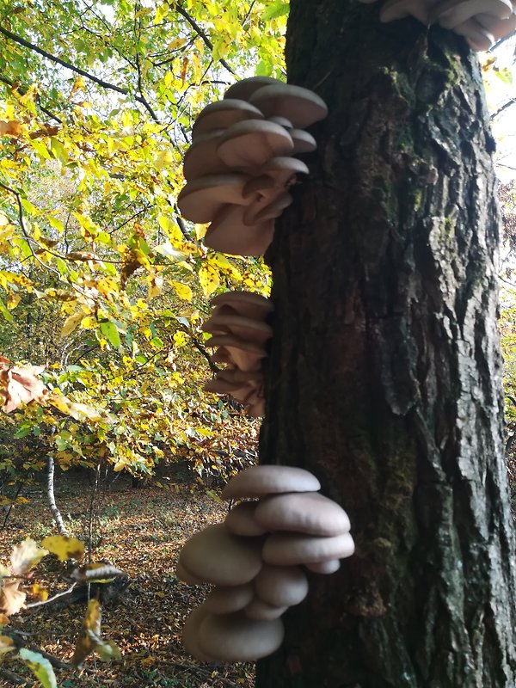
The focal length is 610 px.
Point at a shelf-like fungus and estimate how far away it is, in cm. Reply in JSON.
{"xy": [221, 556], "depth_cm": 61.4}
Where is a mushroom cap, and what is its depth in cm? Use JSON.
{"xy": [269, 482], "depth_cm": 60.5}
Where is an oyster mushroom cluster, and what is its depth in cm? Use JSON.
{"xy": [260, 562], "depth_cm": 62.1}
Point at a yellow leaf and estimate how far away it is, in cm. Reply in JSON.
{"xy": [64, 547], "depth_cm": 74.1}
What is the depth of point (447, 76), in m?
0.721
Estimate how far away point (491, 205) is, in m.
0.712
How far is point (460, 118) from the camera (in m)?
0.713
